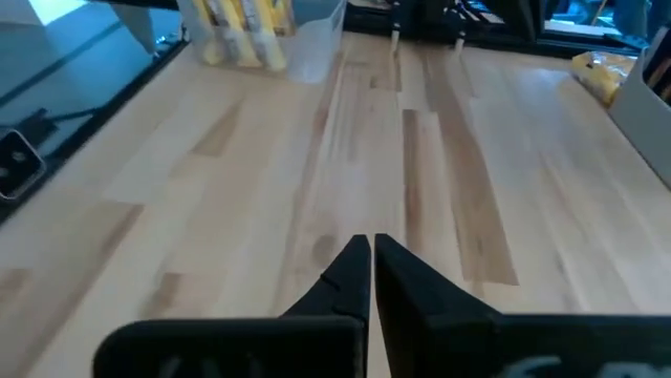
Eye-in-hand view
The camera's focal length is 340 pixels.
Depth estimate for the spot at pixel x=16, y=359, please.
19.9 cm

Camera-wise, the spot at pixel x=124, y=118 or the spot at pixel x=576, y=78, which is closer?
the spot at pixel x=124, y=118

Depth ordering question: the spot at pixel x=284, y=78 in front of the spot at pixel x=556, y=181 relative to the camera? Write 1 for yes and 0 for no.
0

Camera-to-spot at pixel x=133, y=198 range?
29.0 cm

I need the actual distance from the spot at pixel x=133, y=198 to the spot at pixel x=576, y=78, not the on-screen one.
61.7 cm

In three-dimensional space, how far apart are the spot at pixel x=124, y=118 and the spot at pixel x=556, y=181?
46.3 cm

